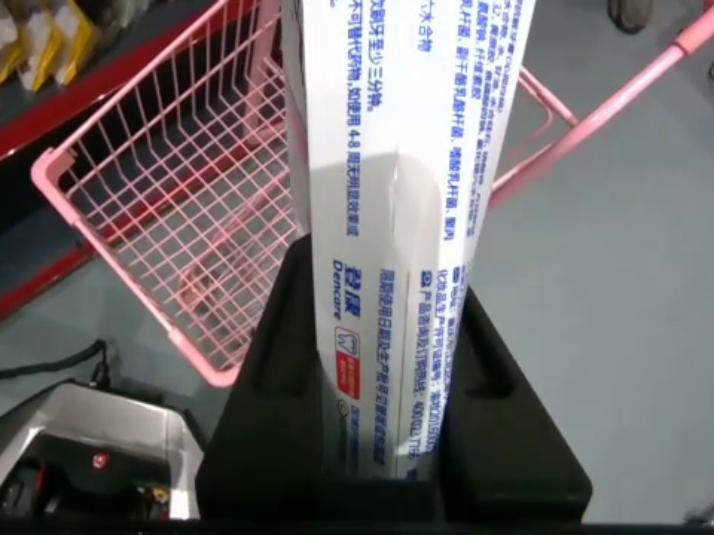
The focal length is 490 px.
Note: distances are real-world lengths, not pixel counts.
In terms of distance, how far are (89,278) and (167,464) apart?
513 mm

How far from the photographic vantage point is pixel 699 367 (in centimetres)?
139.8

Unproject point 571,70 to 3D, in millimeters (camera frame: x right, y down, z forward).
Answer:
(607, -560, 1455)

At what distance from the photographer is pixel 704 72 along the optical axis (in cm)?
148.9

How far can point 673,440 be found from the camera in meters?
1.368

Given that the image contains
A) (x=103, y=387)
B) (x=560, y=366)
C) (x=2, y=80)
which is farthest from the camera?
(x=560, y=366)

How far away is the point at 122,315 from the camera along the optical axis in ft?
3.782

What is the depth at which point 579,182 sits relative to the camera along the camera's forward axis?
142.5cm

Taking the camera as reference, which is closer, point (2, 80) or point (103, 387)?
point (2, 80)

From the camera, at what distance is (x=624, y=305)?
54.90 inches

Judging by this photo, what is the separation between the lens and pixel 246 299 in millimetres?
1204

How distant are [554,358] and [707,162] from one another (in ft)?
2.389

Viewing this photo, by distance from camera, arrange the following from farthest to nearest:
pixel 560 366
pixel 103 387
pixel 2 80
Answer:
1. pixel 560 366
2. pixel 103 387
3. pixel 2 80

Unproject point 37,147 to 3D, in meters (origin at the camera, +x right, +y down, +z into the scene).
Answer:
(-0.525, -0.197, 0.779)

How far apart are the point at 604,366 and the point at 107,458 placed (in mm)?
1217

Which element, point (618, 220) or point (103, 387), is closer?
point (103, 387)

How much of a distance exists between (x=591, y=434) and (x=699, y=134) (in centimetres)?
90.4

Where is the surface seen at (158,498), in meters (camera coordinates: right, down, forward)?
(-0.370, 0.431, 0.894)

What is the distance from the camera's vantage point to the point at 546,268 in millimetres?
1380

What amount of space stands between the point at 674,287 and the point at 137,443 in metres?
1.407

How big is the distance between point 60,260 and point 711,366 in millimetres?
1681

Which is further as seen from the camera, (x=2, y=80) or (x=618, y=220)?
(x=618, y=220)

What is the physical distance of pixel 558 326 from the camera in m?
1.361
